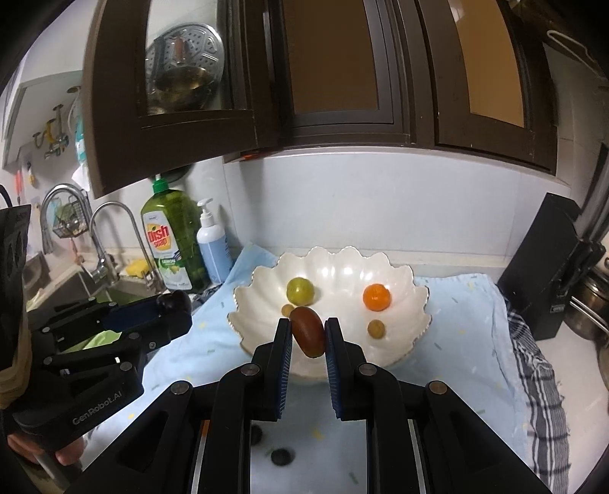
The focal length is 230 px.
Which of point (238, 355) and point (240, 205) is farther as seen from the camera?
point (240, 205)

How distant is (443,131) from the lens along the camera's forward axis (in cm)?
34.4

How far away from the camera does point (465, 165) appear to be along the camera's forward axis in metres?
0.32

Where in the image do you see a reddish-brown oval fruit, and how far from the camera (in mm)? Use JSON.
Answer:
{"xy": [309, 336], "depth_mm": 112}

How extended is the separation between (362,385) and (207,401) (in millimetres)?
54

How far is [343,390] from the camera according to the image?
0.233 ft

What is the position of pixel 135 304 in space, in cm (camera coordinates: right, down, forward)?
(-12.5, 3.2, 13.5)

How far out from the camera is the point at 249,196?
1.434ft

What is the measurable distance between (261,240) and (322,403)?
1.124ft

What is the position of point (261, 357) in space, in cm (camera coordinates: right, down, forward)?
(-1.9, 3.9, 8.9)

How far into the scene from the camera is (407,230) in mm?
405

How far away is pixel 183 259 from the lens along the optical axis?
42.1 cm

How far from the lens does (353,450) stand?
182 mm

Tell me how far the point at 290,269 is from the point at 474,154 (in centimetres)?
43.6

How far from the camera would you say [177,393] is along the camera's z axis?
0.201 ft

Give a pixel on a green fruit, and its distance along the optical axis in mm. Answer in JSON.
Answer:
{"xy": [300, 290], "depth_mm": 372}

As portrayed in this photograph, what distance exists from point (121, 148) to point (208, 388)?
24.5 cm

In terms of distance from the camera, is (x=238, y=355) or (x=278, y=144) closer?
(x=238, y=355)

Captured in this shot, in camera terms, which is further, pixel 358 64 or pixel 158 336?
pixel 358 64

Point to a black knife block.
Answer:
(552, 273)
